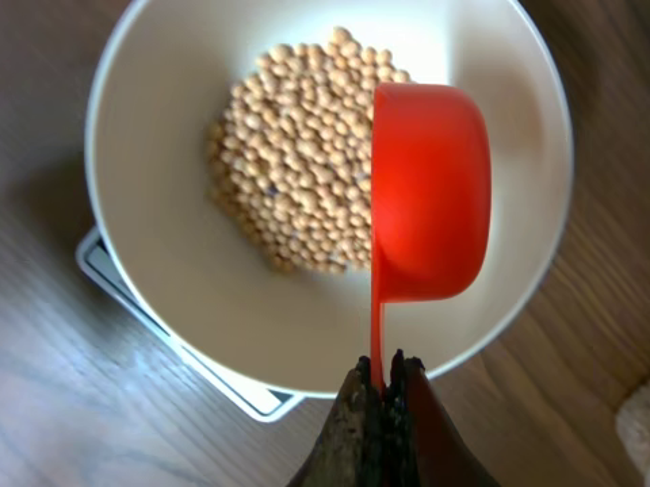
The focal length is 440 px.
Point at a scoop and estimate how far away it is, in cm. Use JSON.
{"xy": [432, 154], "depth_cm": 9.5}
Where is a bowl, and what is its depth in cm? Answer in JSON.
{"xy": [275, 323], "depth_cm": 19.6}
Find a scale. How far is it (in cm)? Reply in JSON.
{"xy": [266, 405], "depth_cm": 26.5}
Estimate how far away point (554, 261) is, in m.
0.268
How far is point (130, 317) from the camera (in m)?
0.267
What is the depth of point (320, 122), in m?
0.202
